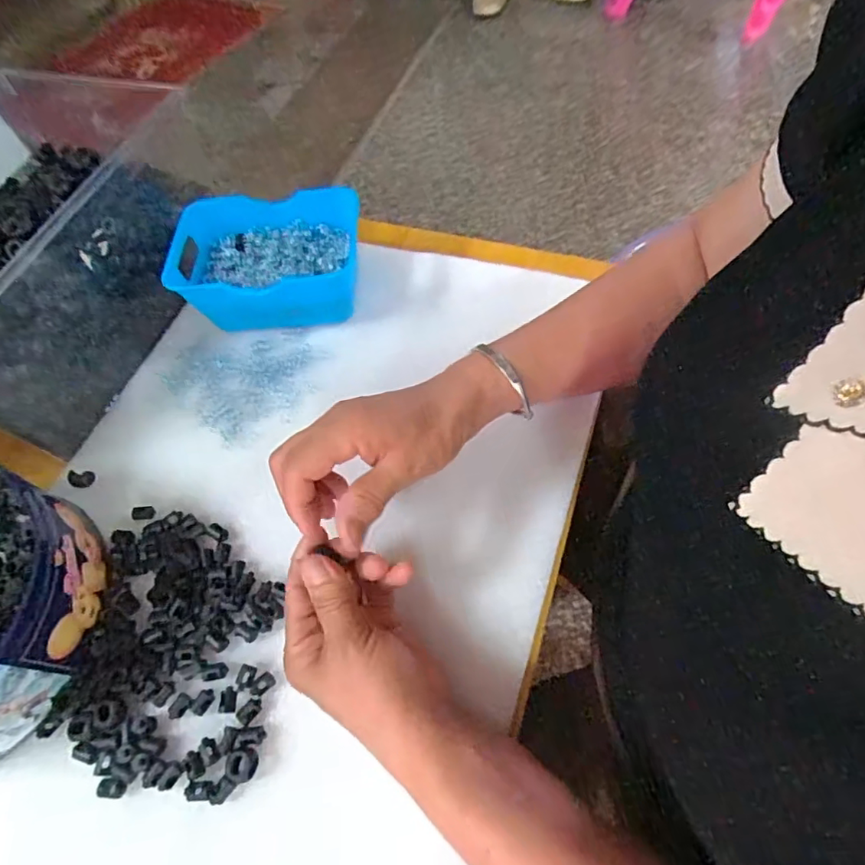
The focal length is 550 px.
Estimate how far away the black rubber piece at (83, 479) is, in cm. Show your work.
Opposite edges: (66, 478), (95, 479)
Actual span ≈ 2.2 cm
Span in pixels = √((95 − 66)² + (479 − 478)²) = 29 px
Distance = focal length × actual span / span in pixels = 550 × 2.2 / 29 = 41.7 cm
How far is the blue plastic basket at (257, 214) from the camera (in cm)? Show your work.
Opposite edges: (164, 262), (357, 261)
Actual span ≈ 16.5 cm
Span in pixels = √((357 − 164)² + (262 − 261)²) = 193 px
Distance = focal length × actual span / span in pixels = 550 × 16.5 / 193 = 47.0 cm
